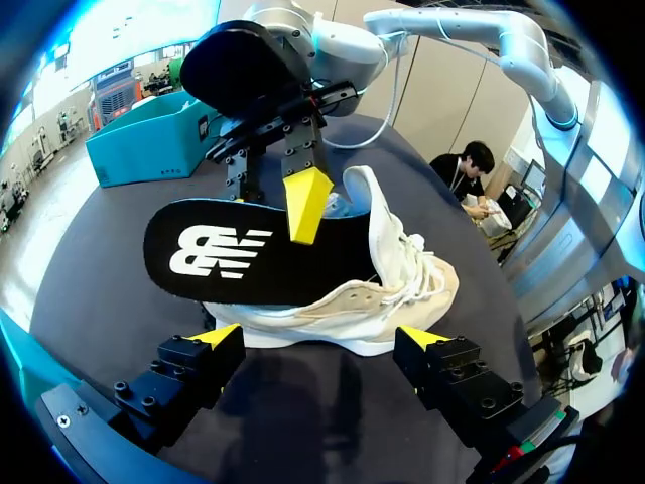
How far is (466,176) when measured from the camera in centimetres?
115.5

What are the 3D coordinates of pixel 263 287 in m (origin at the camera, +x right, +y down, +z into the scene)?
(-0.031, 0.022, 0.111)

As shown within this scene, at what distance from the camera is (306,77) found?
13.3 cm

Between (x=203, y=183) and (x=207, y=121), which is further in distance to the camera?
(x=207, y=121)

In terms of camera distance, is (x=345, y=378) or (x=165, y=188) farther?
(x=165, y=188)

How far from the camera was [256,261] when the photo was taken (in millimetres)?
106

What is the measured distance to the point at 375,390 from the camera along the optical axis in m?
0.180

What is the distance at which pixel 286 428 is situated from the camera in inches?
5.68

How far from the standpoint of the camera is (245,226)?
0.100m

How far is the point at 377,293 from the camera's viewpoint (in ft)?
0.486

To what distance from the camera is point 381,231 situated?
13.8 centimetres

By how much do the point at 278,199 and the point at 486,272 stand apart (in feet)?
1.355

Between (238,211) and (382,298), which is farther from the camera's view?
(382,298)

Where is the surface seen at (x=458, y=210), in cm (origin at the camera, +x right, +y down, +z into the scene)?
(33.8, -9.0, 44.1)

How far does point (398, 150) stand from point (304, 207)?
0.637 meters

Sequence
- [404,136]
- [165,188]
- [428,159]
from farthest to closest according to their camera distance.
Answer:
[428,159], [404,136], [165,188]

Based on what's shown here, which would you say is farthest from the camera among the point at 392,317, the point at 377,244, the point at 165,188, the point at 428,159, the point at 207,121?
the point at 428,159

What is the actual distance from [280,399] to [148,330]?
16.7 centimetres

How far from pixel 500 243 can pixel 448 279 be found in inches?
93.37

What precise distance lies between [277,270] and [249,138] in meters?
0.103

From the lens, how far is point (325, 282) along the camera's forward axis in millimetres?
143

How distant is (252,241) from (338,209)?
0.301 feet

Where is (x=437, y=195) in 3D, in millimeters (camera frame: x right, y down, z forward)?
(292, -129, 463)
